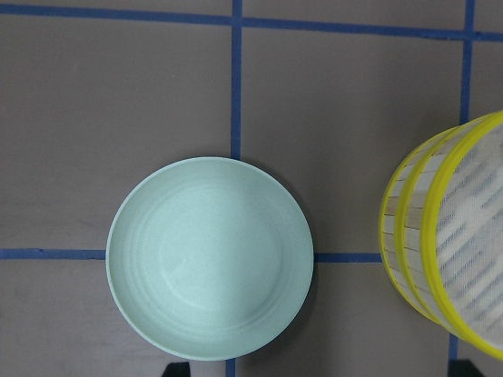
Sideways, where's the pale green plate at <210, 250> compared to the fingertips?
Something like 0.088 m left.
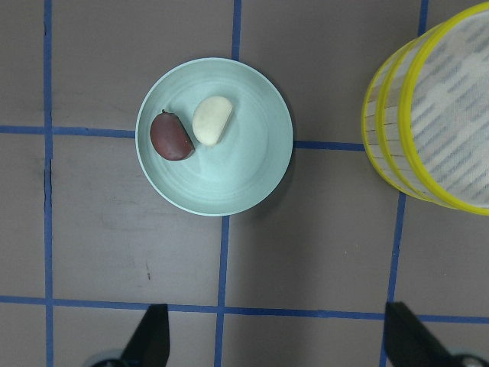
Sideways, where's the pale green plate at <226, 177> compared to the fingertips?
Something like 0.040 m left.
